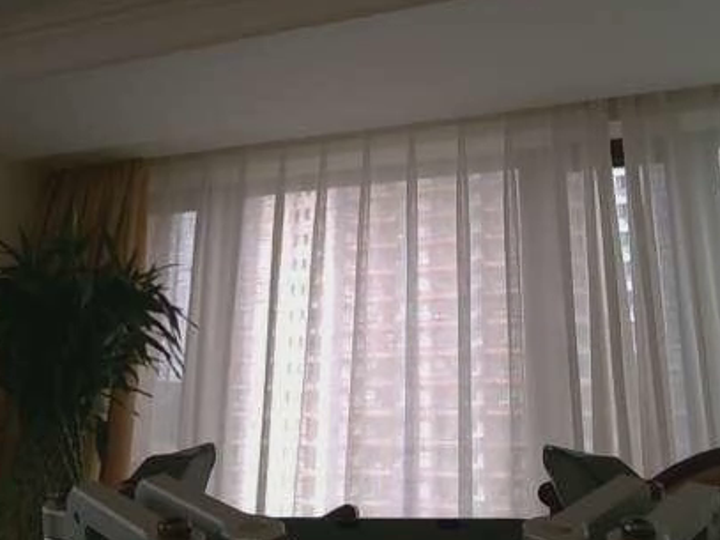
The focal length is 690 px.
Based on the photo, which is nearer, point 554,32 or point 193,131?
point 554,32

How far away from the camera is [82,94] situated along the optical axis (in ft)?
7.922

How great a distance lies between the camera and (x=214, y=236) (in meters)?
2.962

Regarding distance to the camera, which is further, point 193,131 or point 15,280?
point 193,131

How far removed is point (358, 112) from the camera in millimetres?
2544

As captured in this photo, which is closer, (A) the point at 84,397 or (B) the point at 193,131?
(A) the point at 84,397

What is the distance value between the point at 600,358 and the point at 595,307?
7.05 inches

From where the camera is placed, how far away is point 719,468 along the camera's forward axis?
1.599m

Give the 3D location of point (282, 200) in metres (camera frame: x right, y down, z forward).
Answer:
(-0.322, -0.284, 2.888)

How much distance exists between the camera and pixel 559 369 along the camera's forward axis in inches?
93.06

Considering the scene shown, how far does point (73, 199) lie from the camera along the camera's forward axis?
9.967 feet

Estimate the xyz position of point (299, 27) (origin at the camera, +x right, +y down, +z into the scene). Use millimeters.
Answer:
(-174, -699, 2028)

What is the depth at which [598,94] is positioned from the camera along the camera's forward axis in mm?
2399

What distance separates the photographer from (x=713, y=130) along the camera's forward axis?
246.5cm

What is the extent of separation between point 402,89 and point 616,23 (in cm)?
69.6

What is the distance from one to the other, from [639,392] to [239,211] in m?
1.710

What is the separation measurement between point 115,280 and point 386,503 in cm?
117.4

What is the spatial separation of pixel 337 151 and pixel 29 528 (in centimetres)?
177.0

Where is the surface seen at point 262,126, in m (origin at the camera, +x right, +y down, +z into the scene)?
(-0.368, -0.541, 2.646)

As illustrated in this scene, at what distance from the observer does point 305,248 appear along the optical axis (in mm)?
2795

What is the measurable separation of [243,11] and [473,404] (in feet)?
4.856
